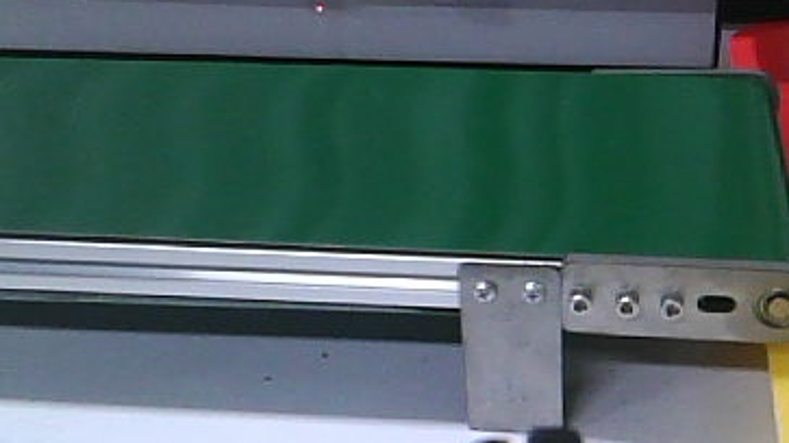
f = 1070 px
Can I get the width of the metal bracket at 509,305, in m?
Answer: 0.033
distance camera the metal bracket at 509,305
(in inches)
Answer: 13.6
